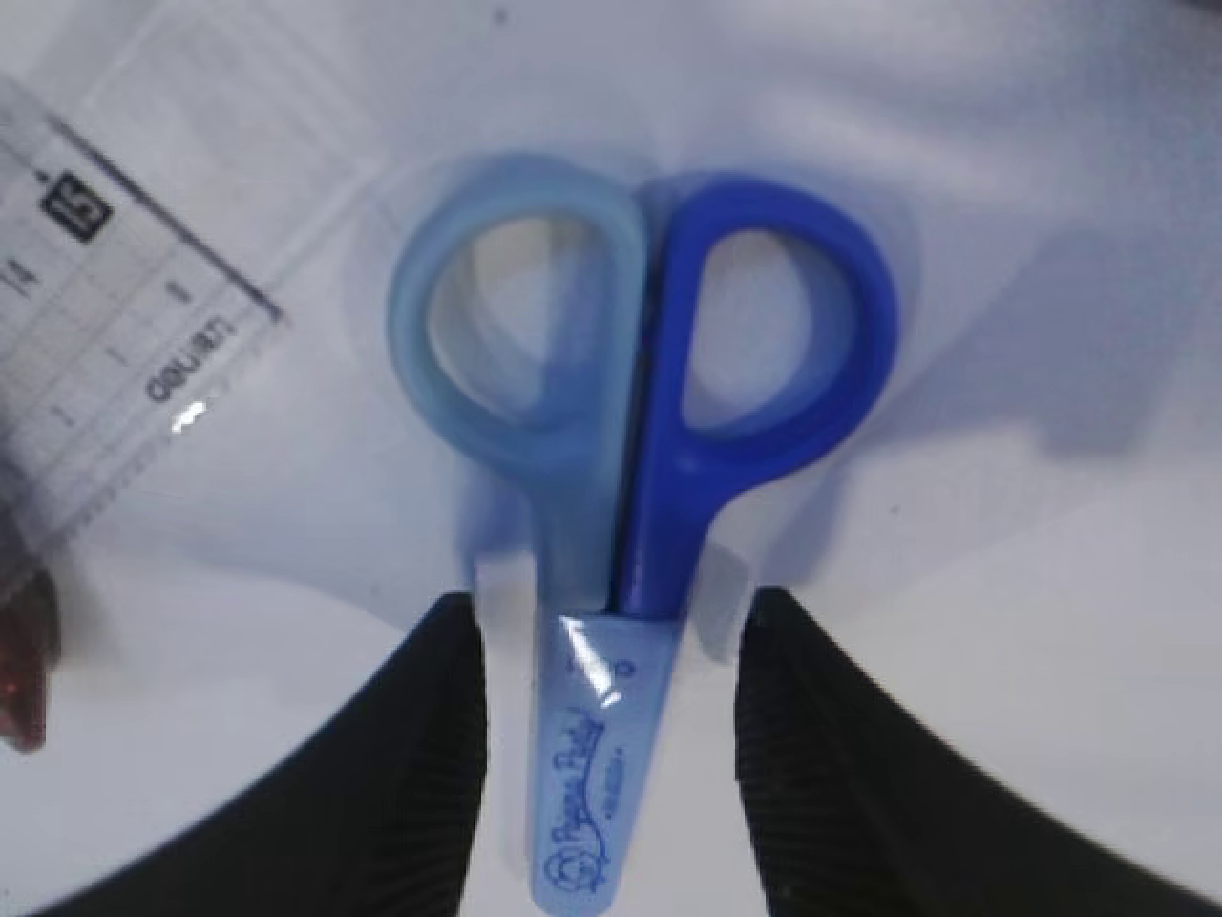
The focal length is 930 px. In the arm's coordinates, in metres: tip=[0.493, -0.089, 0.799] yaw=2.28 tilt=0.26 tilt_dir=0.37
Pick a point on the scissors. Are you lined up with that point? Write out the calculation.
Scissors: at (623, 533)
Where the gripper would land: (604, 620)
Offset right in the image ≈ 0.002 m
Offset up in the image ≈ 0.016 m
Image right, in the arm's axes = (cos(yaw), sin(yaw)) = (cos(2.28), sin(2.28)) = (-0.651, 0.759)
Image up, in the arm's axes = (-sin(yaw), cos(yaw)) = (-0.759, -0.651)
Move = offset right × image right + offset up × image up = 0.002 × (-0.651, 0.759) + 0.016 × (-0.759, -0.651) = (-0.013, -0.009) m
Target = tip + move = (0.493, -0.089) + (-0.013, -0.009) = (0.480, -0.098) m
Length of the move = √((-0.013)² + (-0.009)²) = 0.016 m
Lined up (within 0.02 m)? 0.016 < 0.02, so yes
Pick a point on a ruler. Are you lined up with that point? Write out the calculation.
Ruler: at (113, 306)
Where the gripper would land: (604, 620)
Offset right in the image ≈ -0.046 m
Offset up in the image ≈ 0.049 m
Image right, in the arm's axes = (cos(yaw), sin(yaw)) = (cos(2.28), sin(2.28)) = (-0.651, 0.759)
Image up, in the arm's axes = (-sin(yaw), cos(yaw)) = (-0.759, -0.651)
Move = offset right × image right + offset up × image up = -0.046 × (-0.651, 0.759) + 0.049 × (-0.759, -0.651) = (-0.007, -0.067) m
Target = tip + move = (0.493, -0.089) + (-0.007, -0.067) = (0.486, -0.156) m
Length of the move = √((-0.007)² + (-0.067)²) = 0.067 m
Lined up (within 0.02 m)? 0.067 ≥ 0.02, so no
